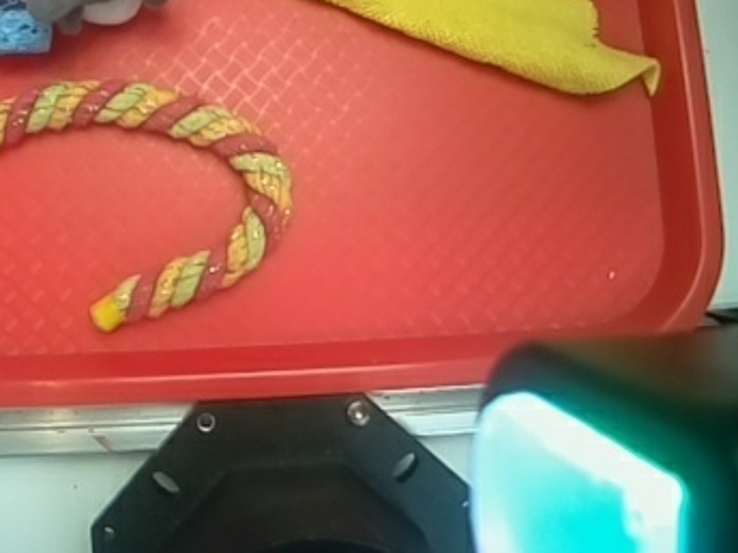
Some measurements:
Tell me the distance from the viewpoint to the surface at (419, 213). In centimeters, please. 29.3 cm.
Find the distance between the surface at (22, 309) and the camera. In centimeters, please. It's 26.1 cm away.
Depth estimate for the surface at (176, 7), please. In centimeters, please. About 27.4 cm.
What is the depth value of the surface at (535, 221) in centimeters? Its depth is about 30.4 cm.
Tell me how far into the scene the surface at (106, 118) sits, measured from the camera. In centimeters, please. Somewhere near 25.9 cm.
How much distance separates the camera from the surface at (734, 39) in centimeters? It's roughly 33.5 cm from the lens.
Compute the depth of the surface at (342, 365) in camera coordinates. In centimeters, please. Close to 27.4 cm.
